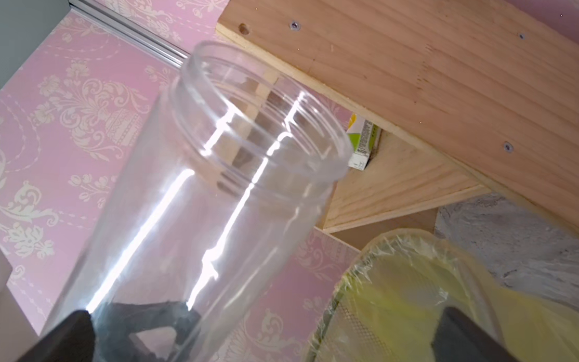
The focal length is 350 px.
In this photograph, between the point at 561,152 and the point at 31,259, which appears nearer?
the point at 561,152

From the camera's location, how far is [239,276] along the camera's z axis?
0.301ft

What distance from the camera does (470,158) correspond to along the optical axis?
31.4 cm

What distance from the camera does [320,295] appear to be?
832 mm

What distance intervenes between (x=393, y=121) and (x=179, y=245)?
0.25 m

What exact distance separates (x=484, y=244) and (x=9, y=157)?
35.64 inches

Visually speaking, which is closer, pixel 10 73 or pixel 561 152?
pixel 561 152

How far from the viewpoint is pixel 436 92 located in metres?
0.32

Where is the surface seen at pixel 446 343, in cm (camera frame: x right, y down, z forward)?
(4.0, 3.8, 10.1)

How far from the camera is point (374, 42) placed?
31.2 cm

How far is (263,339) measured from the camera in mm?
772

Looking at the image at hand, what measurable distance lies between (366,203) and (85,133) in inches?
24.16

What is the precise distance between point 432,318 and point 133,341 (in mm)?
311

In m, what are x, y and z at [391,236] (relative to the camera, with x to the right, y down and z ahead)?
(0.086, 0.041, 0.318)

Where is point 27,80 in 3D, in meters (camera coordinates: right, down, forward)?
(-0.592, -0.210, 0.718)

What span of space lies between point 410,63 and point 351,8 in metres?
0.07

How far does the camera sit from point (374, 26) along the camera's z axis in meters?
0.32

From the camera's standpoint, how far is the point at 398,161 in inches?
19.80

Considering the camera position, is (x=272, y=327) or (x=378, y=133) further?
(x=272, y=327)

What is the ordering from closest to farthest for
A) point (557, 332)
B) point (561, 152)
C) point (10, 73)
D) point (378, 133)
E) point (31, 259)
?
1. point (557, 332)
2. point (561, 152)
3. point (378, 133)
4. point (31, 259)
5. point (10, 73)

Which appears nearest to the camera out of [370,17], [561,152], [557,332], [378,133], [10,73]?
[557,332]

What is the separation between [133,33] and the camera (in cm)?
79.8

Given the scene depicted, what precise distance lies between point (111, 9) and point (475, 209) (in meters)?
0.89
